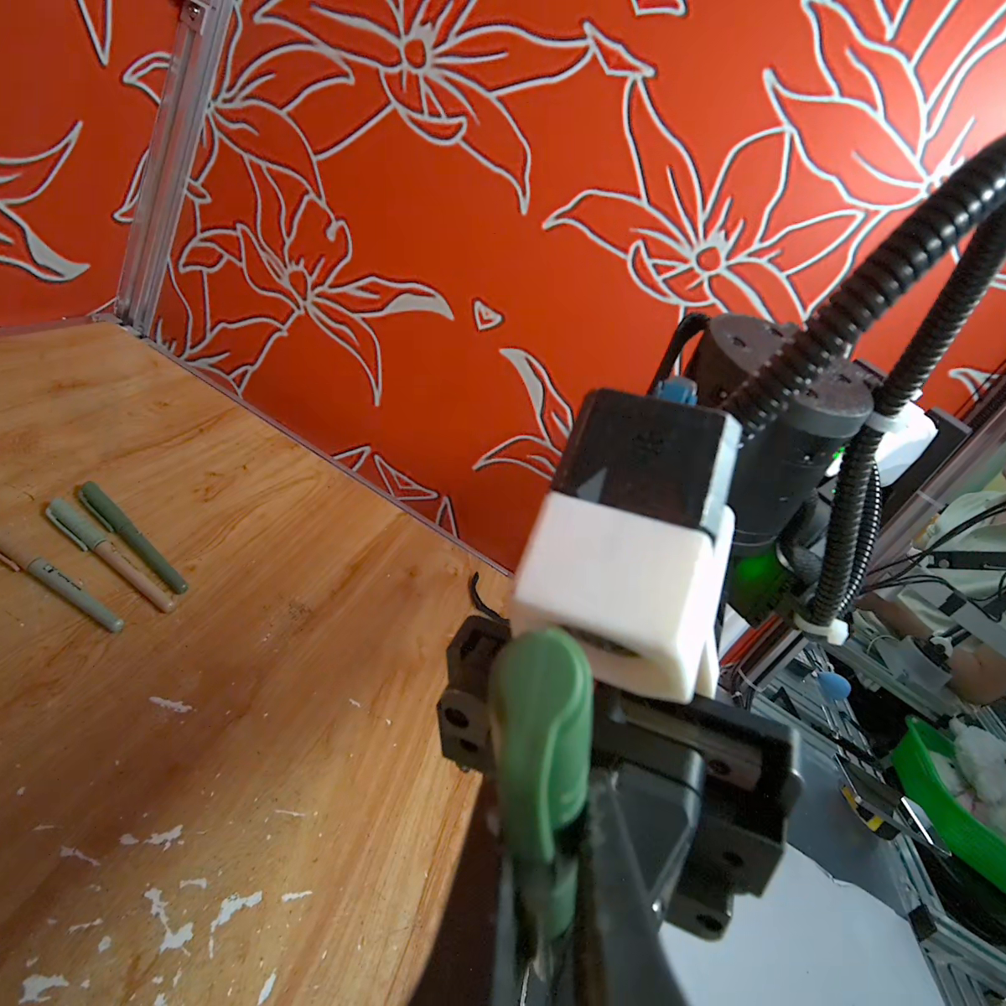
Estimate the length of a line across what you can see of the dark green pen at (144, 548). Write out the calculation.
Actual size ≈ 13.4 cm
Edges: (81, 486), (186, 590)
Size in pixels = sqrt((186 - 81)^2 + (590 - 486)^2) = 148 px
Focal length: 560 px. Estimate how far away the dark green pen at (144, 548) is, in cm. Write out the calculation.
Distance from the camera = focal length * actual size / size in pixels = 560 * 13.4 / 148 = 50.7 cm
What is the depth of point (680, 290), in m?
0.69
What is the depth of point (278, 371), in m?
0.81
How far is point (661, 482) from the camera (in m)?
0.11
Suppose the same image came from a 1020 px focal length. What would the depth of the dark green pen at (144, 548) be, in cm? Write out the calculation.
Distance from the camera = focal length * actual size / size in pixels = 1020 * 13.4 / 148 = 92.4 cm
